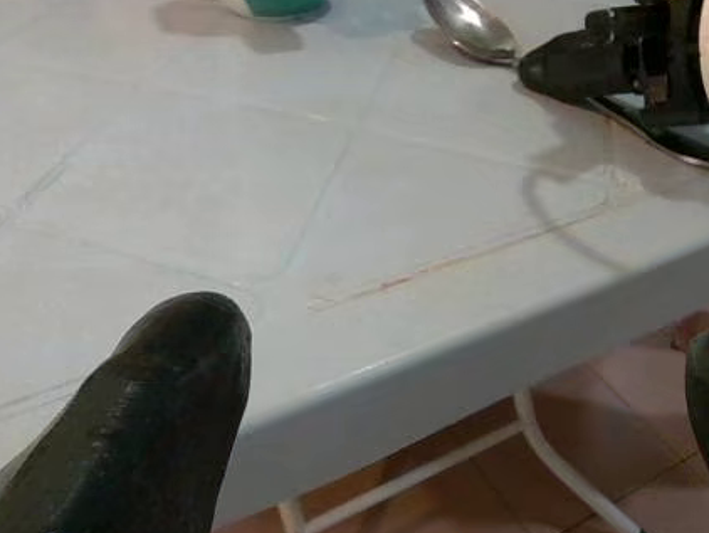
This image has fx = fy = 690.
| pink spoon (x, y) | not in the image |
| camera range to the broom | not in frame |
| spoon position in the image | (467, 19) |
